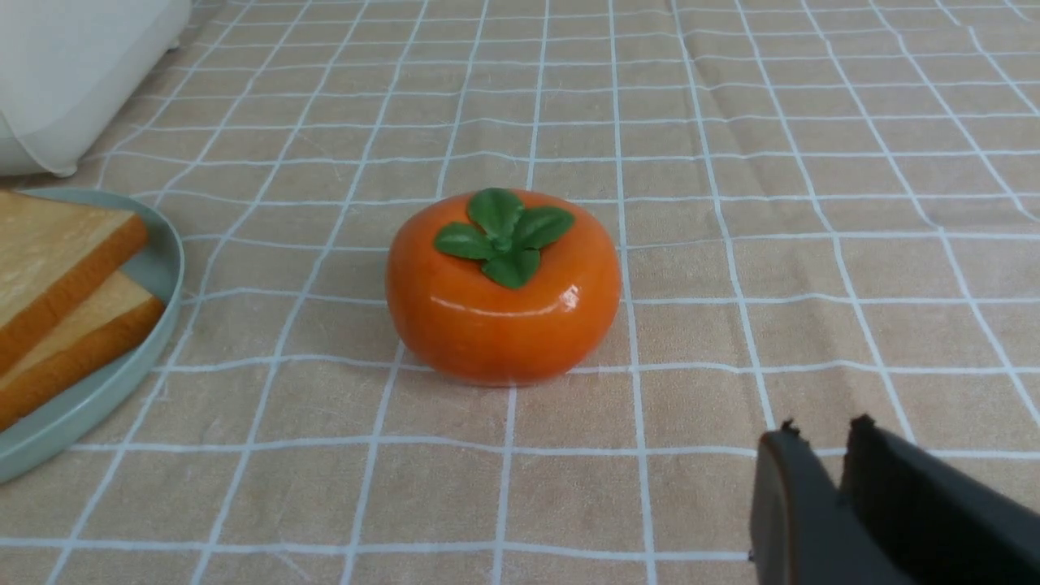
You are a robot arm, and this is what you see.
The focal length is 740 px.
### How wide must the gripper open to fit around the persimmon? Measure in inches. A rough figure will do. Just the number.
3

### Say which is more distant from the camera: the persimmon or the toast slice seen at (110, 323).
toast slice

